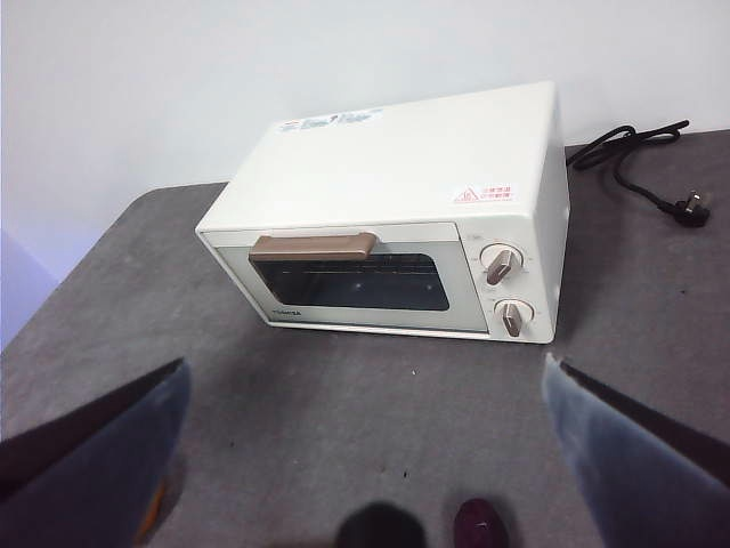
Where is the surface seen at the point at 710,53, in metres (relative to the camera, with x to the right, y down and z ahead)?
(0.404, -0.264, 0.618)

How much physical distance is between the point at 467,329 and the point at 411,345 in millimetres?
87

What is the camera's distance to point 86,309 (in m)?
0.889

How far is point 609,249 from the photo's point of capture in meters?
0.618

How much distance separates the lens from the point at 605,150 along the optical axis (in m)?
0.721

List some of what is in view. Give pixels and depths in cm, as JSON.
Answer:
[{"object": "oven", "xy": [400, 195], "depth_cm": 47.6}]

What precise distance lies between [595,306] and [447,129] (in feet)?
0.832

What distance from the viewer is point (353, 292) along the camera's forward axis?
1.903 feet

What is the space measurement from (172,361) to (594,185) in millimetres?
634

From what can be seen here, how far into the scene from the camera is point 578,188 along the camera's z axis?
27.83 inches

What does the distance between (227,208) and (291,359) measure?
212 millimetres

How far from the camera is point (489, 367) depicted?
0.559m

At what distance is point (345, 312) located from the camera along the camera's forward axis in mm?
609

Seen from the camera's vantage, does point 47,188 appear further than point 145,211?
Yes

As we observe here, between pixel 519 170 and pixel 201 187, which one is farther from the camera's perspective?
pixel 201 187

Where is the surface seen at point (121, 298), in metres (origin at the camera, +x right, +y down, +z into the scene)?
(-0.431, 0.045, 0.881)

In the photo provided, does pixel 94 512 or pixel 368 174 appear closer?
pixel 94 512

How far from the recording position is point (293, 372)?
644 millimetres
